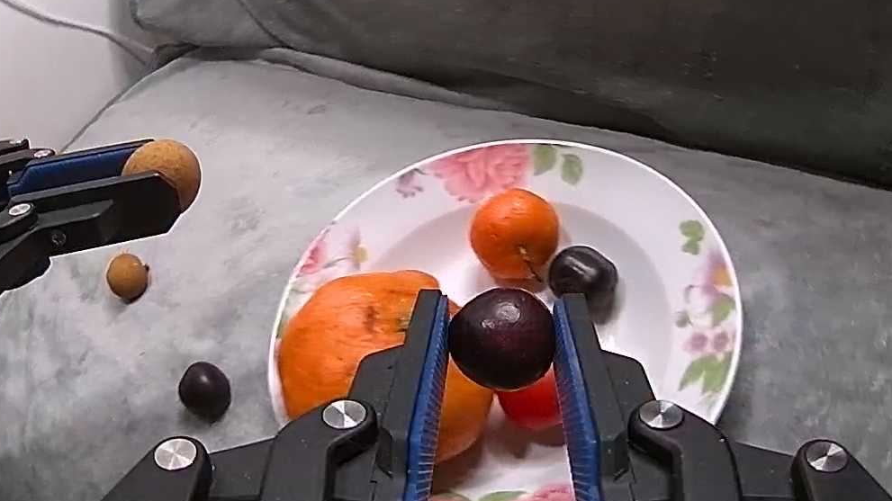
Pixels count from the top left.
A gripper closing on the dark plum located at [502, 333] needs an opening of about 2.3 centimeters.
Checking the tan round fruit located at [167, 158] against the dark plum located at [502, 333], the one with less depth is the dark plum.
